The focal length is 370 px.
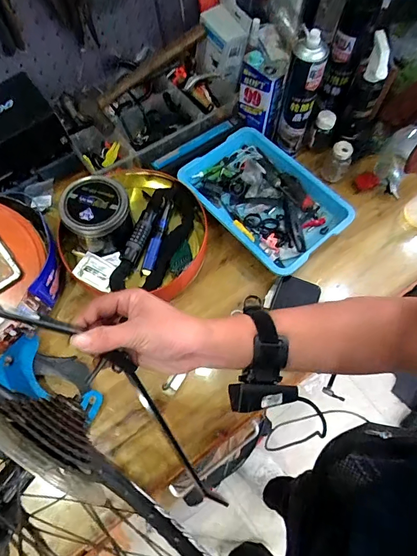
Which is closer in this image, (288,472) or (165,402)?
(165,402)

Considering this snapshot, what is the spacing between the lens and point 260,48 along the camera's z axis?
2.954 feet

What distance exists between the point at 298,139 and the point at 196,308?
449 millimetres

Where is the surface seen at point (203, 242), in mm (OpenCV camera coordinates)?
(-11, -72, 761)

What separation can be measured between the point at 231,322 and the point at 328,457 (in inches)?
8.11

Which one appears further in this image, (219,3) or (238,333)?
(219,3)

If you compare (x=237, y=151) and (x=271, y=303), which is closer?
(x=271, y=303)

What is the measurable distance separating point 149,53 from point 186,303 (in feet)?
1.93

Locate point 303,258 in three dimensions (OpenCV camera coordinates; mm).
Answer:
(185, -37, 725)

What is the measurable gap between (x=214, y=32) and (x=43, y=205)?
1.726 feet

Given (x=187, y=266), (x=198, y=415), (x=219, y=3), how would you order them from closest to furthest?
(x=198, y=415) < (x=187, y=266) < (x=219, y=3)

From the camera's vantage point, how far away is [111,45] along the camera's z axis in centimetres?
80.9

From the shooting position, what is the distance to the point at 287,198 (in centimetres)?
78.6

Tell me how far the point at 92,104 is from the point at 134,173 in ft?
0.59

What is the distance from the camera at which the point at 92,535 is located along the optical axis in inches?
24.04

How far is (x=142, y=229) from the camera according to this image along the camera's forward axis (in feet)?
2.39

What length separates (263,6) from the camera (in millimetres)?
897

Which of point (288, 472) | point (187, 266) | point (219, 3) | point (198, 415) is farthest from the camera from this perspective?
point (288, 472)

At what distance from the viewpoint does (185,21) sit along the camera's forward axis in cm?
79.7

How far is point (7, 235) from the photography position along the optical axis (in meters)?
0.67

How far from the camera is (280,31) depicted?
2.927ft

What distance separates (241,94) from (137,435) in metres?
0.72

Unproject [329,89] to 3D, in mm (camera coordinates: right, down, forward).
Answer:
(264, -411, 812)
